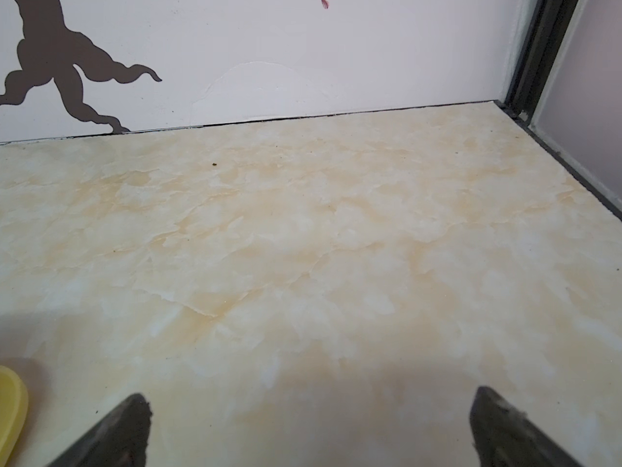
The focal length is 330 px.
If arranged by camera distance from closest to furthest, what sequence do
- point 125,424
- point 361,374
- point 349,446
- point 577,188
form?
point 125,424 → point 349,446 → point 361,374 → point 577,188

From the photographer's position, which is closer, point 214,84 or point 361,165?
point 361,165

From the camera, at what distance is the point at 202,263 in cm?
25.9

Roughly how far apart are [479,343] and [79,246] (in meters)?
0.315

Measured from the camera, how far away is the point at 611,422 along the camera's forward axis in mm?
169

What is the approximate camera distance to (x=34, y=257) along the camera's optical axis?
0.275m

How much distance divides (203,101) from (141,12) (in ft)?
0.378

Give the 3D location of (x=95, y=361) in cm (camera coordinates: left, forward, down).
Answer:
(13.6, 20.8, 7.5)

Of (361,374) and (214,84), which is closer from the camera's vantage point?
(361,374)

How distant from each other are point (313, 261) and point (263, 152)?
0.540ft

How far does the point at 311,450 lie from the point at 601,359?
0.559 ft

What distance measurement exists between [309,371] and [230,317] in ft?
0.213

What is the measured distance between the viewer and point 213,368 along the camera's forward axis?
0.658 feet

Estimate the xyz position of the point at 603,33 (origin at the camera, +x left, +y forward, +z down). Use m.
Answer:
(-0.309, 0.340, -0.197)

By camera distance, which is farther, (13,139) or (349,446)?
(13,139)

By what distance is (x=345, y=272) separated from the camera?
244 millimetres

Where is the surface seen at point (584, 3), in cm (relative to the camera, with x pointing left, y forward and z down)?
(-30.4, 35.7, -23.9)

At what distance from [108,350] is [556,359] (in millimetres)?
273

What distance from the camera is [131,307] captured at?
0.767 ft

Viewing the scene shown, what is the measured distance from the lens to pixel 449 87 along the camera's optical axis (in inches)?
17.68

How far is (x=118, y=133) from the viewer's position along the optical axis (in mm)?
462

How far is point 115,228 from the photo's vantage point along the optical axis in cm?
29.3

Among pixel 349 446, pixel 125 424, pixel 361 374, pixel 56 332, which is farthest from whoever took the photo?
pixel 56 332
